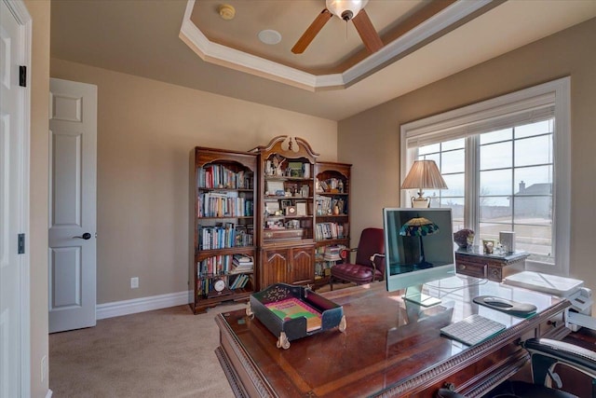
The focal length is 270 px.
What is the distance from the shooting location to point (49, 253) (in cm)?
247

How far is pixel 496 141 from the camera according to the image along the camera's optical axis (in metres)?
2.67

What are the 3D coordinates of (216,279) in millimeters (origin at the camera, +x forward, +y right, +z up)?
(3252, -986, -969)

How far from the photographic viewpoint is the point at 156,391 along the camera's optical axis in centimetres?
180

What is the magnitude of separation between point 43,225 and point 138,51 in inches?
72.3

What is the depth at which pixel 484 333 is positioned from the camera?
3.40 ft

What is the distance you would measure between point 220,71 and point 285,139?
1.09 metres

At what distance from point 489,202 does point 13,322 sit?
358cm

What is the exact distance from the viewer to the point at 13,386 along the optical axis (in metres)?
1.21

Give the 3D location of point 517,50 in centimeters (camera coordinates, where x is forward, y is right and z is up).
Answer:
(243, 198, 134)

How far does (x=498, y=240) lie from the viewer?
2.51 metres

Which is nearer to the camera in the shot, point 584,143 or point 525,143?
point 584,143

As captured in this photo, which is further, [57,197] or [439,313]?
[57,197]

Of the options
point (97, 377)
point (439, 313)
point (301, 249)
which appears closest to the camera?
point (439, 313)

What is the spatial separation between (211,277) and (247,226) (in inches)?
29.4

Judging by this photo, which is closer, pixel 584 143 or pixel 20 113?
pixel 20 113

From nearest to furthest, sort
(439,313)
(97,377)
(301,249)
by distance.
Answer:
1. (439,313)
2. (97,377)
3. (301,249)

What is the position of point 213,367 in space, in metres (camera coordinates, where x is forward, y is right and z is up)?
(2.05, -0.64, -1.29)

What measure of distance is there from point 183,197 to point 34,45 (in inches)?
80.1

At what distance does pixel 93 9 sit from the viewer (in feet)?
6.51

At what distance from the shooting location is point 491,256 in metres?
2.20

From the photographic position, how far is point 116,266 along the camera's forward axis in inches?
116

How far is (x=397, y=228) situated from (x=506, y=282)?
4.16 feet
